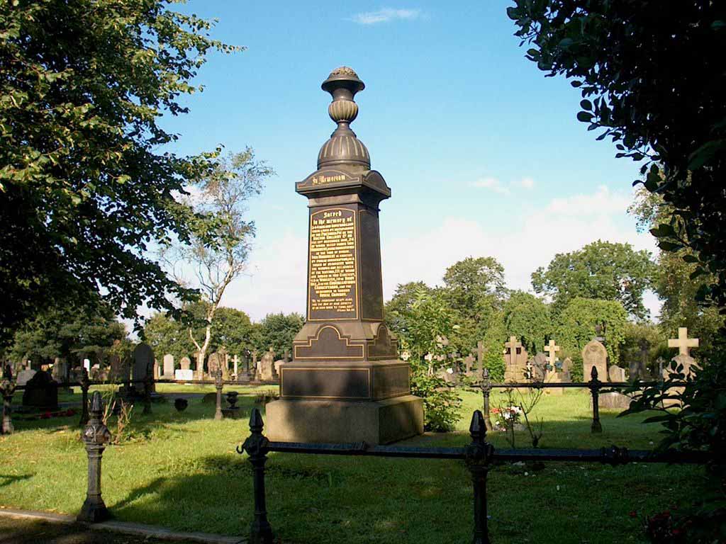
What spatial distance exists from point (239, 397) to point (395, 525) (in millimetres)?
19860

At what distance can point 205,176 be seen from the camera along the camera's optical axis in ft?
50.3

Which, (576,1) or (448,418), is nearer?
(576,1)

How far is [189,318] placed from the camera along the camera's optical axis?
14.9 m

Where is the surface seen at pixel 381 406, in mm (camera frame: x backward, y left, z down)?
(-11141, -302, 2244)

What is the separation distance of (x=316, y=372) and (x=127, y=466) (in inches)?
136

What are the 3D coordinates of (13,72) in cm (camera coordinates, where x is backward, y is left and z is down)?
(-1166, 611, -349)

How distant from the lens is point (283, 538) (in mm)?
6051

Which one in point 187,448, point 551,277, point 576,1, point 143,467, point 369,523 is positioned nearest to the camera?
point 576,1

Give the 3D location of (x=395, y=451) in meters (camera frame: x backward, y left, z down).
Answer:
(-5.37, -0.26, 1.45)

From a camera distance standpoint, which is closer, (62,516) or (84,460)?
(62,516)

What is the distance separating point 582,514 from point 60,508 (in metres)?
5.64

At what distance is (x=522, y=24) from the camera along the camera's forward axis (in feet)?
12.6

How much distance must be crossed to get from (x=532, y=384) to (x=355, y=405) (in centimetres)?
319

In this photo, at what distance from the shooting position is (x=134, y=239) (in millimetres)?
13703

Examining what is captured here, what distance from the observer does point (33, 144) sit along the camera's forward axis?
11.7 meters

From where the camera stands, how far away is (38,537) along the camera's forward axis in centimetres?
629

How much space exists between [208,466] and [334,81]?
24.9 feet

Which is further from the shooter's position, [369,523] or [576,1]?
[369,523]

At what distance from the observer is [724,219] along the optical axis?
3.07 m

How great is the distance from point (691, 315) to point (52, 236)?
29.9 m

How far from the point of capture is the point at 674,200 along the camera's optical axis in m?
3.33

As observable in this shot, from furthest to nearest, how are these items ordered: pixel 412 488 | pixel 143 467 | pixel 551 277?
pixel 551 277 → pixel 143 467 → pixel 412 488
